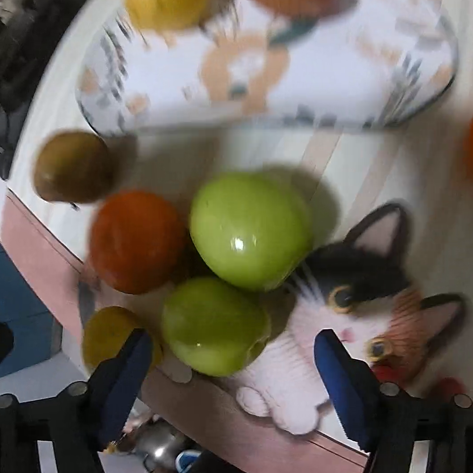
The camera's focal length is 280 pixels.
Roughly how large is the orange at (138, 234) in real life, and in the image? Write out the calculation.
Physical span ≈ 6.1 cm
Endpoints: (116, 290), (154, 194)
Span in the image = sqrt((154 - 116)^2 + (290 - 194)^2) = 103 px
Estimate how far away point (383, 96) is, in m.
0.115
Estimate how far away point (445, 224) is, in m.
0.121
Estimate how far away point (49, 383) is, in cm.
131.2
